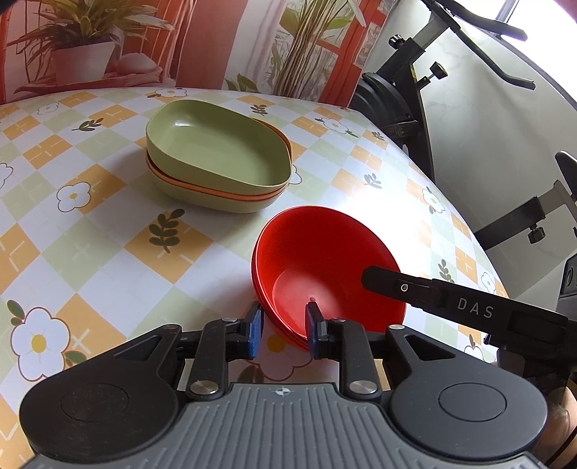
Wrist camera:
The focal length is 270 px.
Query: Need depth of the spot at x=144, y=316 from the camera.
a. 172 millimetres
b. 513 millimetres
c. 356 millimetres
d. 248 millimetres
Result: a
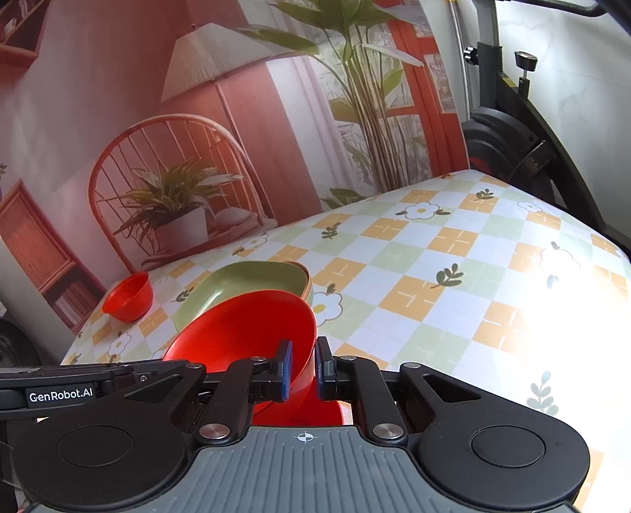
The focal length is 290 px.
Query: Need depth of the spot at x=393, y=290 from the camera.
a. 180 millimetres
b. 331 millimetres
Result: b
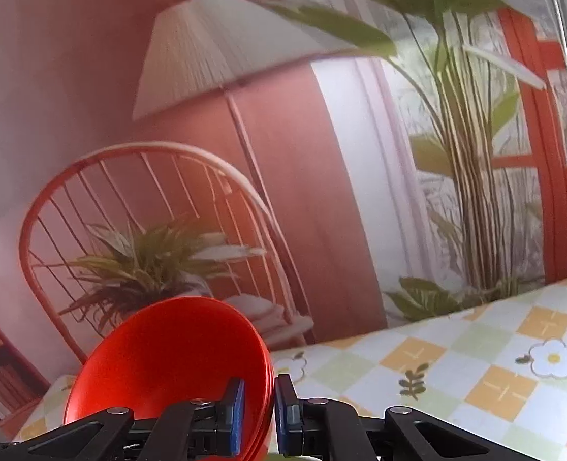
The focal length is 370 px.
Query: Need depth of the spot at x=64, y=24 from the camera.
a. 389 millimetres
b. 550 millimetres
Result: a
